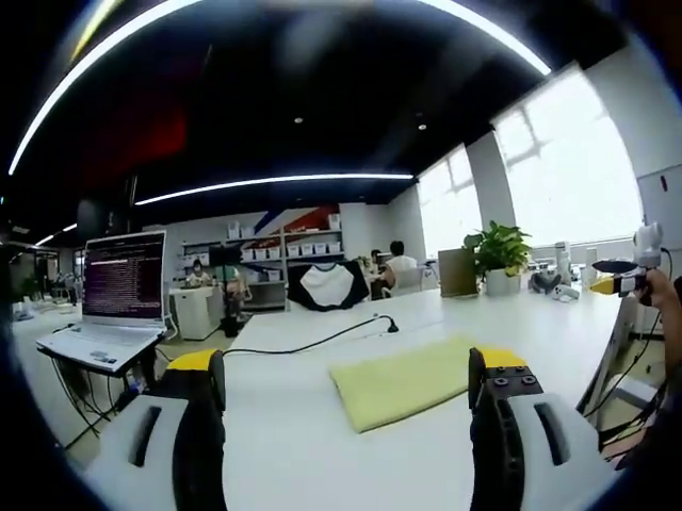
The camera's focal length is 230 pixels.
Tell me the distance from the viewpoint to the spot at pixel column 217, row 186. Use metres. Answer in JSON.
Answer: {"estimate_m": 3.52}
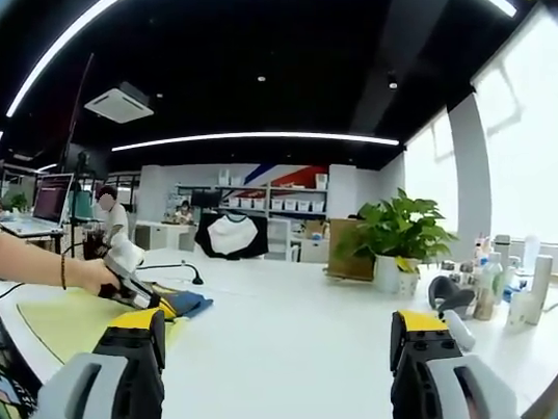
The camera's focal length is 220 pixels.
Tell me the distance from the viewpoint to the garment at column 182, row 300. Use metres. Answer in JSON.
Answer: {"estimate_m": 0.48}
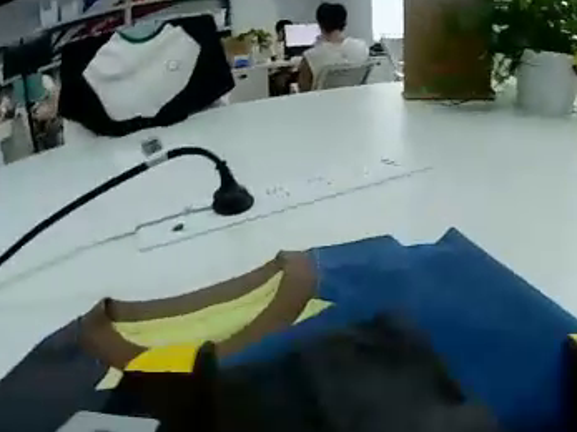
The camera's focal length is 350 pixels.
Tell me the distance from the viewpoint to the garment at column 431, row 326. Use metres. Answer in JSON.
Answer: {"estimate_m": 0.15}
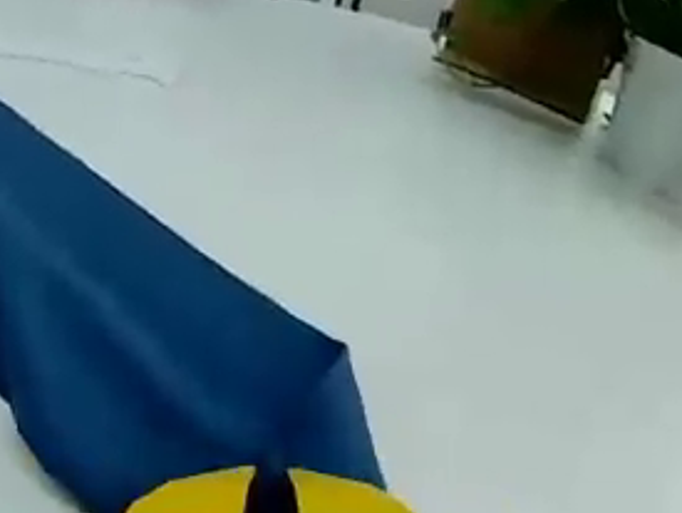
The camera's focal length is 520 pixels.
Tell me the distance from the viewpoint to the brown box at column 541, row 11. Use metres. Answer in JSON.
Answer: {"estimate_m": 0.55}
